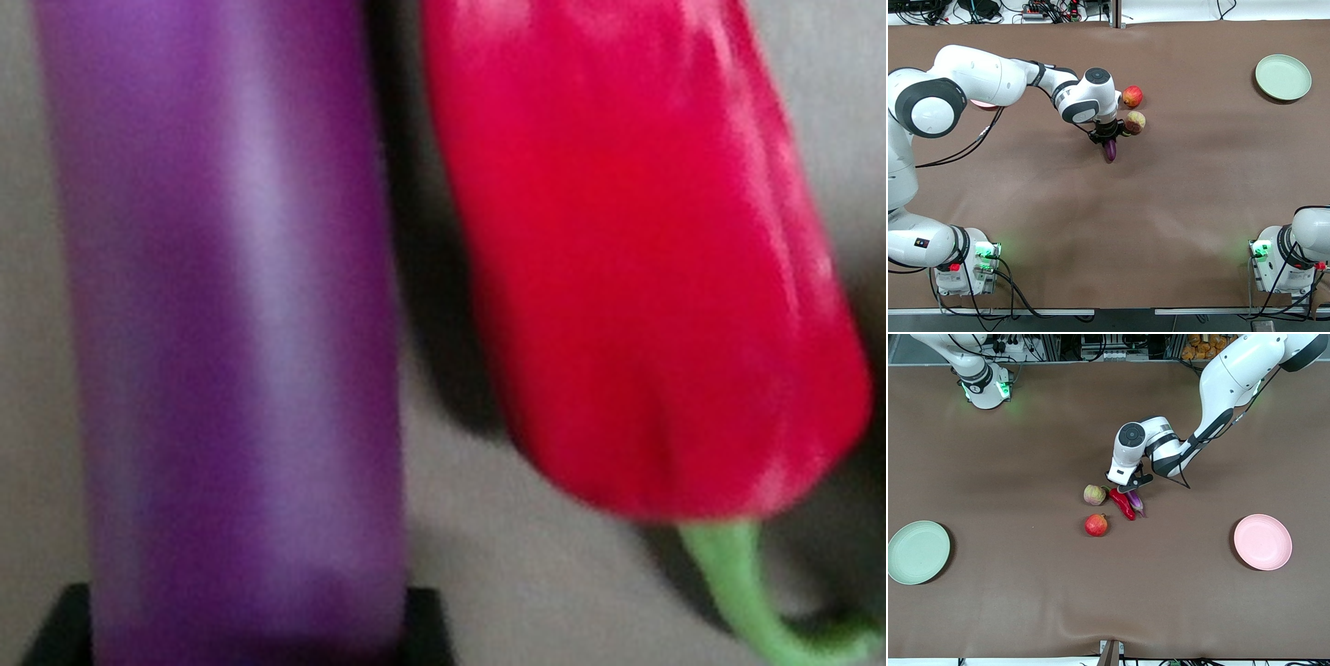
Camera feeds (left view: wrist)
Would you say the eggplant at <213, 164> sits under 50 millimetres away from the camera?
no

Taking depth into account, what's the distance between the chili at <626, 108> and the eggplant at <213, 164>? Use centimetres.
approx. 4.0 centimetres

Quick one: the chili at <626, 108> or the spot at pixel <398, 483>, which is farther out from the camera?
the spot at pixel <398, 483>

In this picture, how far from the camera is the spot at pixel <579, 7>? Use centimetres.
approx. 10.1 centimetres

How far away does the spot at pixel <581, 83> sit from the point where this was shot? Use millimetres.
approx. 104 millimetres

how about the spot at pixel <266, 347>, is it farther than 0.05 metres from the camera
yes

